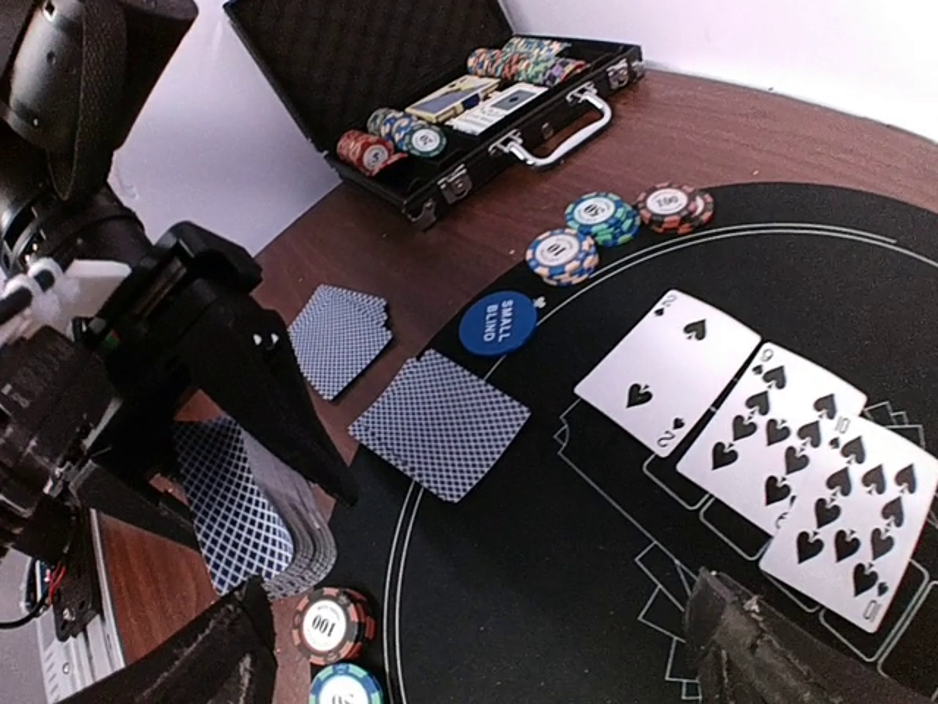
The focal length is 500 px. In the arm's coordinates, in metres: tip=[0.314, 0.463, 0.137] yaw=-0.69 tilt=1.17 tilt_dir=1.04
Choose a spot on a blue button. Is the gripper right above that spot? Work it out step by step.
Blue button: pixel (500, 323)
Spot straight below the gripper: (584, 657)
Error right in the picture ≈ -0.026 m
Error up in the picture ≈ 0.187 m
Picture right, in the arm's axes = (cos(yaw), sin(yaw)) = (cos(-0.69), sin(-0.69)) = (0.771, -0.637)
Picture up, in the arm's axes = (-sin(yaw), cos(yaw)) = (0.637, 0.771)
Move = error right × picture right + error up × picture up = -0.026 × (0.771, -0.637) + 0.187 × (0.637, 0.771) = (0.099, 0.161) m
Target = tip + move = (0.314, 0.463) + (0.099, 0.161) = (0.413, 0.624) m
Distance to move = √(0.099² + 0.161²) = 0.189 m
Lined up (within 0.02 m)? 0.189 ≥ 0.02, so no
